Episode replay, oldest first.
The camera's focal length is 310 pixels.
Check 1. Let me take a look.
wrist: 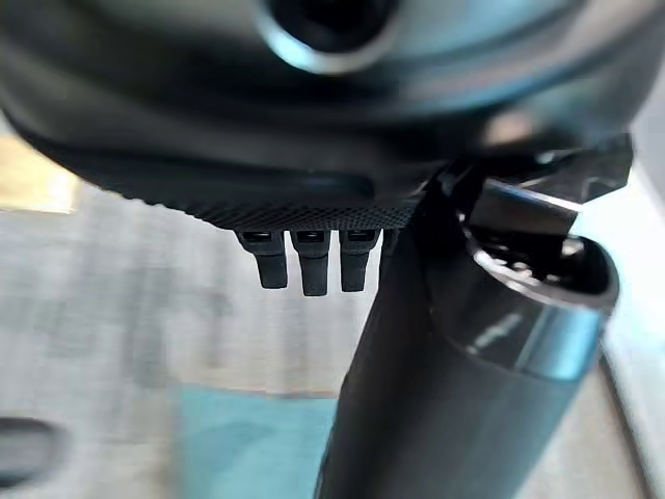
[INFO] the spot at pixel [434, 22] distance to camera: 1.5 in
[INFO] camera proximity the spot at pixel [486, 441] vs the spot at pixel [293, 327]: The spot at pixel [486, 441]
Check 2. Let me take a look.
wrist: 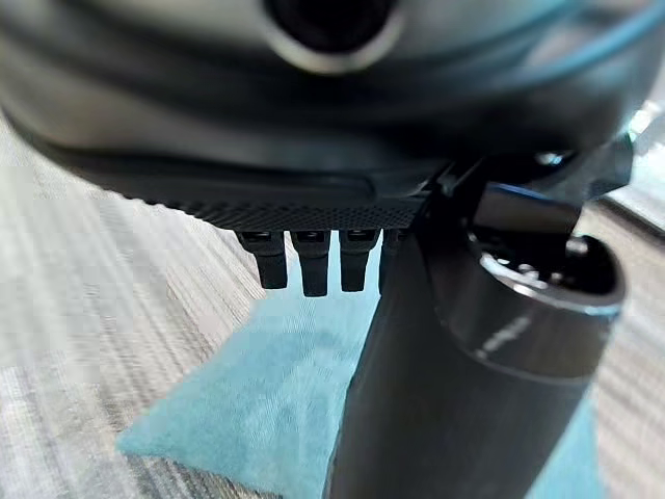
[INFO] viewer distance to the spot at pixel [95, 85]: 1.8 in
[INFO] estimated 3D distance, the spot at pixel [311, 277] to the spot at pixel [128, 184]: 4.2 in
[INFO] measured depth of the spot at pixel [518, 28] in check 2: 1.6 in
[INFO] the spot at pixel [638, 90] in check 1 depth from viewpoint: 1.8 in
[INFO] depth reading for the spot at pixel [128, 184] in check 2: 2.4 in
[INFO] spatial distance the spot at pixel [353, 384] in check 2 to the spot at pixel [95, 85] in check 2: 3.3 in
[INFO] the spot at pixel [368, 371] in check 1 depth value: 3.1 in
